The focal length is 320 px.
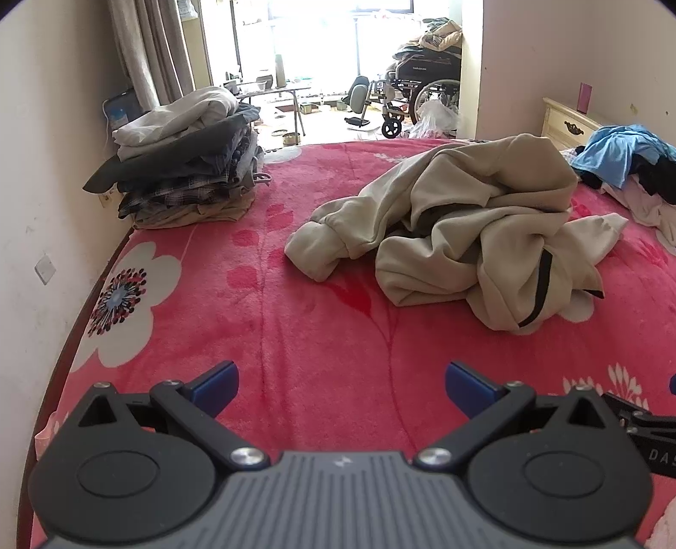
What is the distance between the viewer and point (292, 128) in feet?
8.038

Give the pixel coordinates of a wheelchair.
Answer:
(421, 78)

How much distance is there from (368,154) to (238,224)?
353 millimetres

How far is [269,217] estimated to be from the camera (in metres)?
0.526

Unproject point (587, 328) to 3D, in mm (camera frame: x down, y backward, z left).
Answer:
(64, -304, -311)

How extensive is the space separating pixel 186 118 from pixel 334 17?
9.851ft

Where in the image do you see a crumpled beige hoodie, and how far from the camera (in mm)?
[468,219], 323 mm

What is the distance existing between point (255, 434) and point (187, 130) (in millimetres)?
457

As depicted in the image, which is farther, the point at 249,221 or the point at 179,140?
the point at 249,221

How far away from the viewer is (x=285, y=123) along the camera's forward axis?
255.3 cm

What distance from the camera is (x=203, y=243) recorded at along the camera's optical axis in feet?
1.575

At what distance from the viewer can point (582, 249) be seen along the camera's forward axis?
336 mm

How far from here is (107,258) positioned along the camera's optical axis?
1.205 metres

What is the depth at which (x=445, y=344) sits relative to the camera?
0.315 metres

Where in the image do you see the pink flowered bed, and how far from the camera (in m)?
(297, 322), 0.353 m

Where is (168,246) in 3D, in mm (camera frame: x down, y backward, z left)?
(-49, -484, 286)

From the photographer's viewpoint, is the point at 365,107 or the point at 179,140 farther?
the point at 365,107

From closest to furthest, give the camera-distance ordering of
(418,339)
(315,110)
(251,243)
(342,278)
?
(418,339), (342,278), (251,243), (315,110)

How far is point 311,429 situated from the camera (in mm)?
258

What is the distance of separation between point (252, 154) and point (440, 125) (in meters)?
1.616
